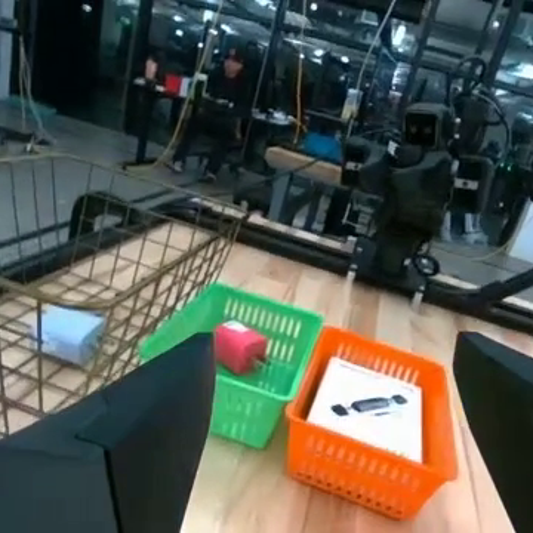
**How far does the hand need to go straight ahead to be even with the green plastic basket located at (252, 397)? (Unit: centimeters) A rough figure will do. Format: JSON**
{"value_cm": 18}

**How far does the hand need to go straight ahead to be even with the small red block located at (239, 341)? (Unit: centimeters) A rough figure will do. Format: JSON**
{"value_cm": 28}

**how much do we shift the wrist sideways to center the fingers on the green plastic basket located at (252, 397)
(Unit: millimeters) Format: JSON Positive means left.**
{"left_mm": 41}

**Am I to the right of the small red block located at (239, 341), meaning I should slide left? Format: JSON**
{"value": true}

